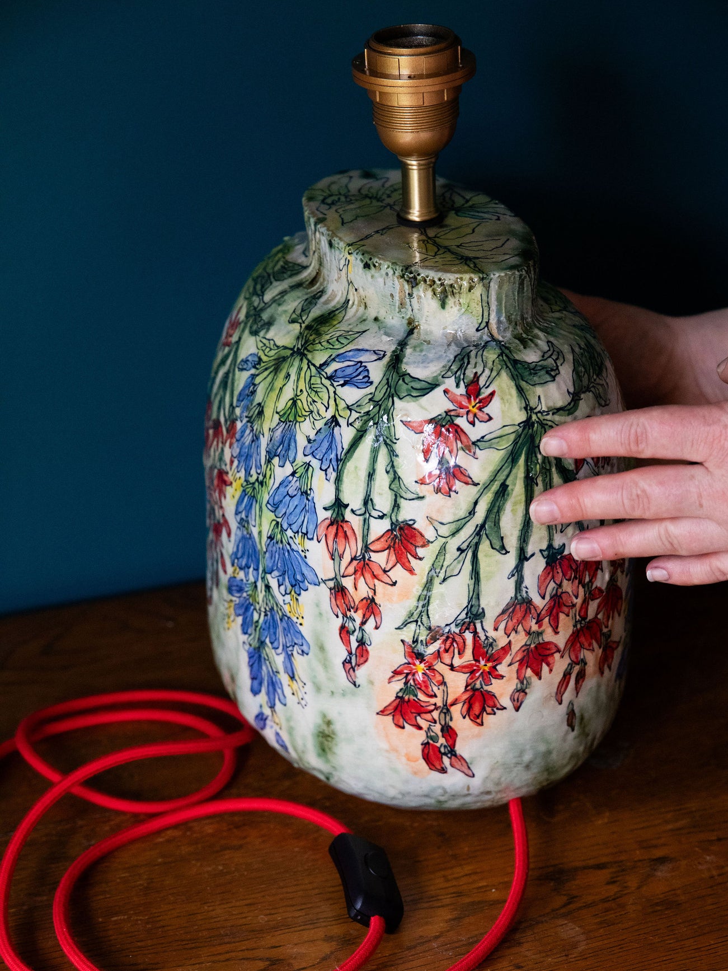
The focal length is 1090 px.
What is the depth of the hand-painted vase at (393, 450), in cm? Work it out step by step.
Endpoints: (396, 169), (413, 806)
True span ~ 34.9 cm
Span in pixels = sqrt((413 - 396)**2 + (806 - 169)**2) = 637 px
Distance = focal length * true span / span in pixels = 1090 * 34.9 / 637 = 59.7 cm
